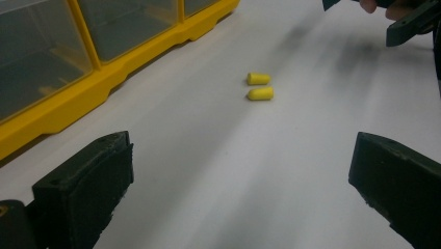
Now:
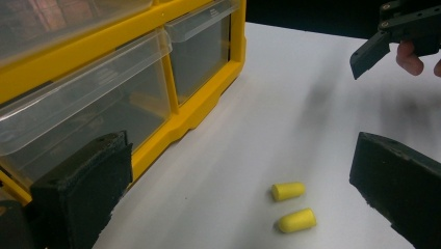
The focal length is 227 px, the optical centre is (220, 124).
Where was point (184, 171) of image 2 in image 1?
[184, 64]
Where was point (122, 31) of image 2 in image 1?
out of view
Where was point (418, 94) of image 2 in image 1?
[376, 42]
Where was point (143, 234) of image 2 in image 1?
[151, 92]
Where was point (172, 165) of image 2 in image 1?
[174, 59]
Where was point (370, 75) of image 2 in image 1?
[343, 23]
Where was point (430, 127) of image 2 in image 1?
[376, 61]
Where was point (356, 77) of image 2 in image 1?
[325, 9]
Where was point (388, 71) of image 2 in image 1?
[359, 24]
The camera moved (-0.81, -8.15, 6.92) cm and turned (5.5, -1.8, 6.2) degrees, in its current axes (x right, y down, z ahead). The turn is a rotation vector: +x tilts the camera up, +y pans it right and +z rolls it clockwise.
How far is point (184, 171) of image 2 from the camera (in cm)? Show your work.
Match in image 1: (184, 64)
Lens distortion: small
Corrected for the turn = (184, 64) rotated by (-5.5, 1.8, -6.2) degrees = (187, 91)
Shift in y = 91 - 171 = -80 px
Pixels from centre = 91 - 124 = -33 px
Depth = (focal length * move down - pixels from centre * move ahead) / shift = (227 * (-8.15) - (-33) * 6.92) / (-80) = (-1850.05 - (-228.36)) / (-80) = -1621.69 / (-80) = 20.3 cm
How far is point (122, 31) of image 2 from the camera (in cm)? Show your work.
Match in image 1: out of view, so can't triangulate
Depth by eye ≈ 13.0 cm
